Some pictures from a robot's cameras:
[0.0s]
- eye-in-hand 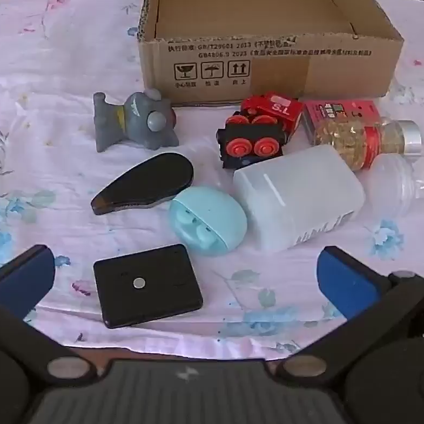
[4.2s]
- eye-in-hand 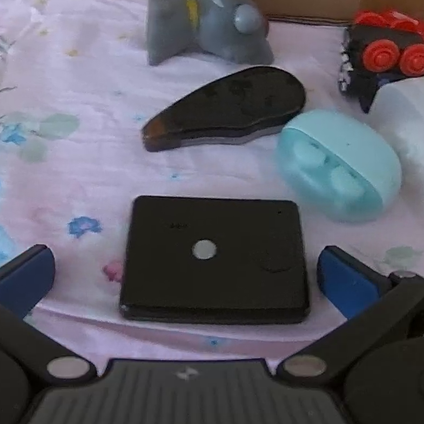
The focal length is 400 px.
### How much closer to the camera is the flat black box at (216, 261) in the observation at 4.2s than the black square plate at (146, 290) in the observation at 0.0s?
0.117 m.

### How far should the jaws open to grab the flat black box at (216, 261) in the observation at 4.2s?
Roughly 0.067 m.

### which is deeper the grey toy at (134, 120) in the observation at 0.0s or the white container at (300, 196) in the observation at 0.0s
The grey toy.

